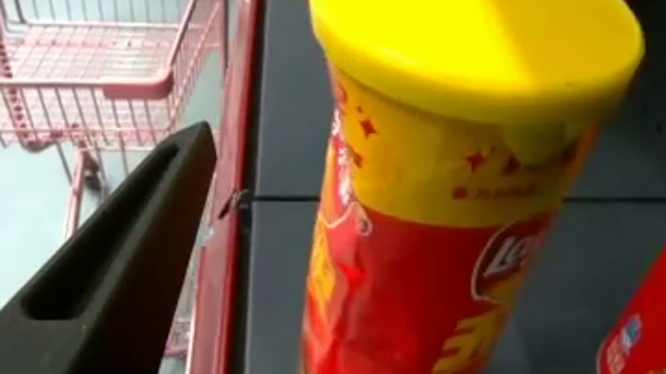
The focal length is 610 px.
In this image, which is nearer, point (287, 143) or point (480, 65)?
point (480, 65)

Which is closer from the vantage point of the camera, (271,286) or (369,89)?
(369,89)

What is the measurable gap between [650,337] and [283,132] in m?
0.257

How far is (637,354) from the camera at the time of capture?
25.9 cm

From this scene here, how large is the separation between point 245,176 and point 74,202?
1209 millimetres

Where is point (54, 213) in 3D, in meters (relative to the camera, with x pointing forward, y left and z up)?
(1.612, 0.697, -0.066)

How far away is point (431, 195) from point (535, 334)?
222 mm

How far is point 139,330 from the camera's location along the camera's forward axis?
9.5cm

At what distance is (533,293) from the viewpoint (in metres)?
0.331

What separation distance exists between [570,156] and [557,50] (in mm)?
23

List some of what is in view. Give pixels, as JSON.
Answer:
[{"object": "pink wire cart", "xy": [82, 15]}]

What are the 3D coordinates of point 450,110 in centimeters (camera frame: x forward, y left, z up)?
(10.3, -2.0, 1.3)

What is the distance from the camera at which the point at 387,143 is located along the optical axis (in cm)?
11.7

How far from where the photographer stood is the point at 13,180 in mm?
1699

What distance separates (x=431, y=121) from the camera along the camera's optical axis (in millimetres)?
108

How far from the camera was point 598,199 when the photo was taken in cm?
38.9

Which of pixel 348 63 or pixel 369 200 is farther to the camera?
pixel 369 200

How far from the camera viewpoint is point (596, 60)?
10.5 cm
